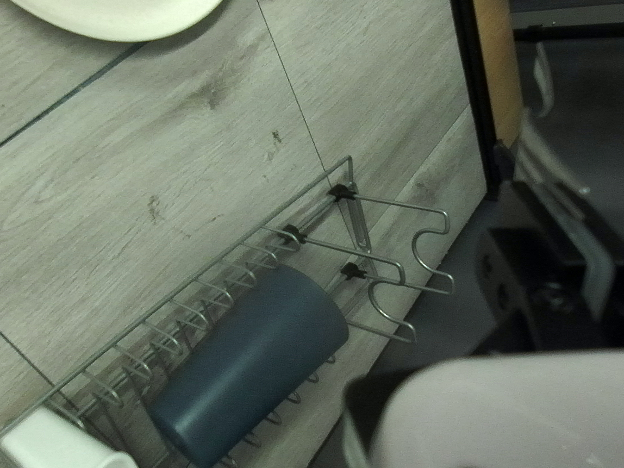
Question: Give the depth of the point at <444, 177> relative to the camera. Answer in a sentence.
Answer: The depth of the point at <444, 177> is 77.1 cm.

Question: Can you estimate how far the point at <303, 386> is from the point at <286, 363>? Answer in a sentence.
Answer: Between the point at <286, 363> and the point at <303, 386>, the distance is 17.8 cm.

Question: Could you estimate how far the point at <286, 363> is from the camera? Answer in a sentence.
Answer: Along the camera's viewing axis, the point at <286, 363> is 44.7 cm out.

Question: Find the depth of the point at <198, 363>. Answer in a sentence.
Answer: The point at <198, 363> appears at a camera distance of 44.1 cm.

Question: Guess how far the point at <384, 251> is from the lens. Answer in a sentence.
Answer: Along the camera's viewing axis, the point at <384, 251> is 68.9 cm out.

